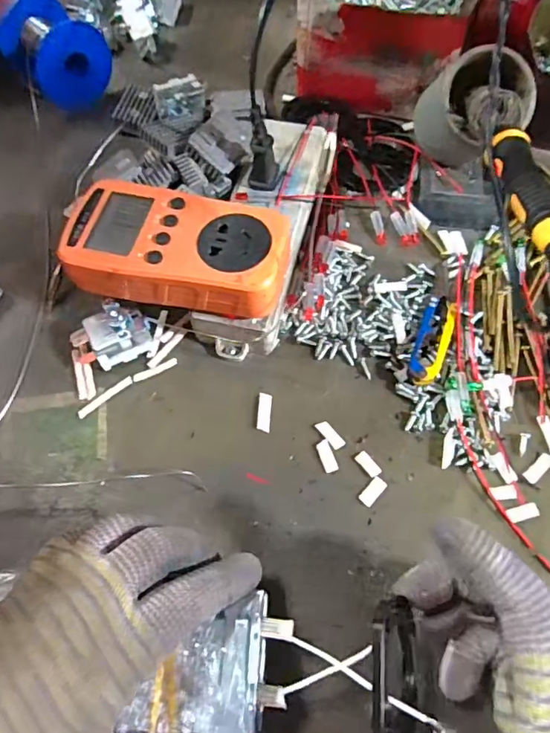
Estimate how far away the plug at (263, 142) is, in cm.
33.2
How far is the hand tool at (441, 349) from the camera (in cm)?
32.7
